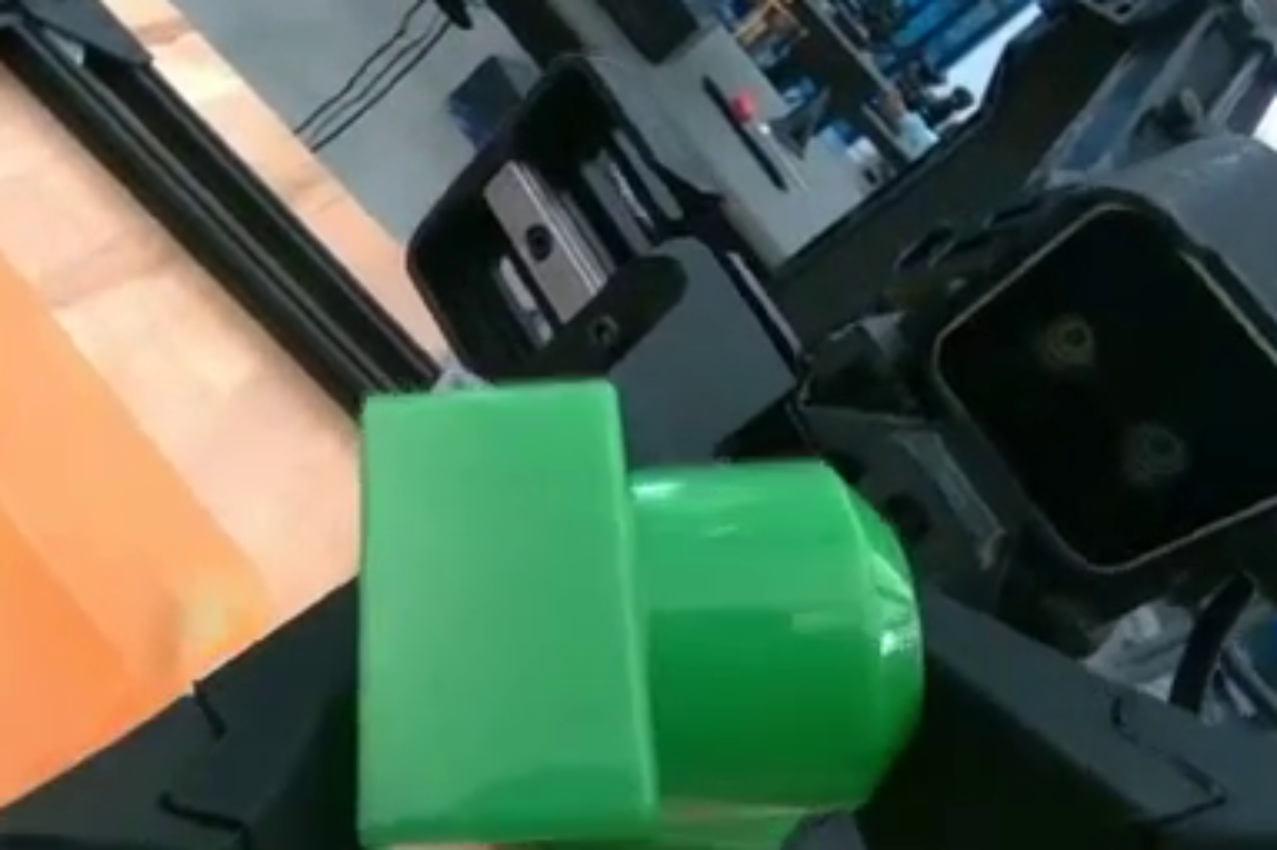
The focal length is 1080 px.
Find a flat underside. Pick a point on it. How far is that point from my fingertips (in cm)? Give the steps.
Where the fingertips would meet: pixel (609, 589), depth ≈ 11.0 cm
Flat underside: pixel (395, 708), depth ≈ 7.0 cm
Forward = object depth - fingertip depth = 7.0 - 11.0 = -4.0 cm
Right of the fingertips ≈ -1.7 cm
Down from the fingertips ≈ 0.1 cm
Straight-line distance = sqrt(forward^2 + right^2 + down^2) = sqrt((-4.0)^2 + (-1.7)^2 + 0.1^2) = 4.3 cm
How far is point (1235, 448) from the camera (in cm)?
13.9
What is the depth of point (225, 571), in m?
0.37
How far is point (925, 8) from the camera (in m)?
3.67
